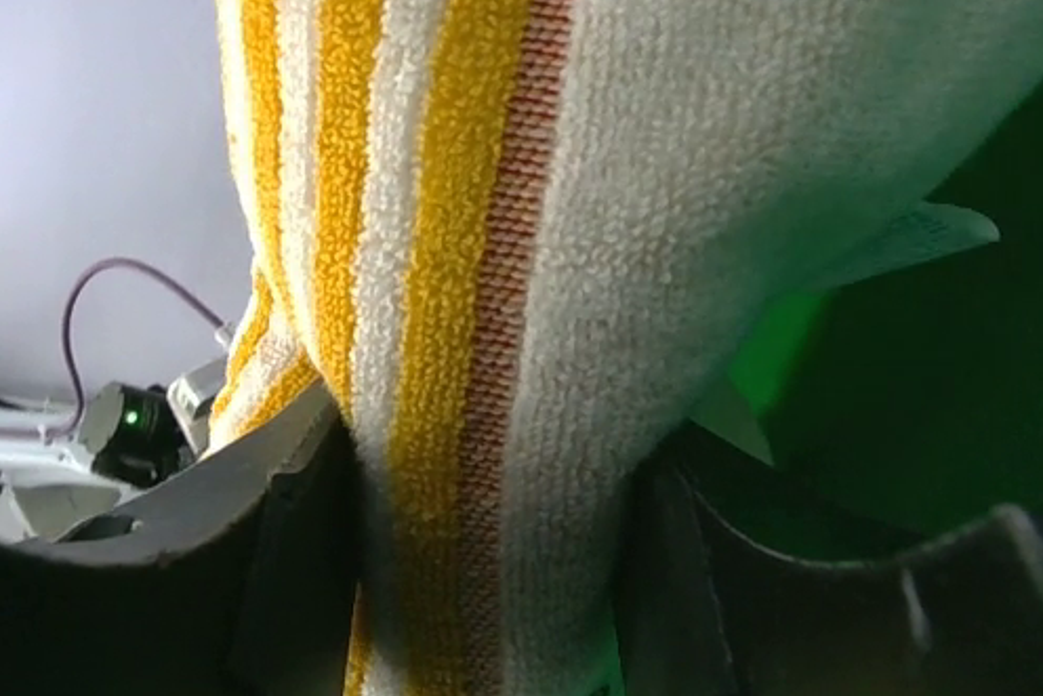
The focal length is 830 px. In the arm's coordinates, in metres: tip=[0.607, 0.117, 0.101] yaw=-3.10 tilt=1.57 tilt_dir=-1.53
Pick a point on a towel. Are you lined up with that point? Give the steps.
Towel: pixel (606, 26)
Spot straight below the gripper: (854, 438)
Error right in the picture ≈ 0.079 m (as if seen from straight overhead; perspective puts the point's pixel left of the landing spot)
Error up in the picture ≈ -0.014 m (as if seen from straight overhead; perspective puts the point's pixel above the landing spot)
Picture right, in the arm's axes = (cos(yaw), sin(yaw)) = (cos(-3.10), sin(-3.10)) = (-0.999, -0.042)
Picture up, in the arm's axes = (-sin(yaw), cos(yaw)) = (0.042, -0.999)
Move = error right * picture right + error up * picture up = 0.079 * (-0.999, -0.042) + (-0.014) * (0.042, -0.999) = (-0.080, 0.011) m
Target = tip + move = (0.607, 0.117) + (-0.080, 0.011) = (0.527, 0.128) m
Distance to move = sqrt((-0.080)^2 + 0.011^2) = 0.081 m
Lined up (within 0.02 m)? 0.081 >= 0.02, so no
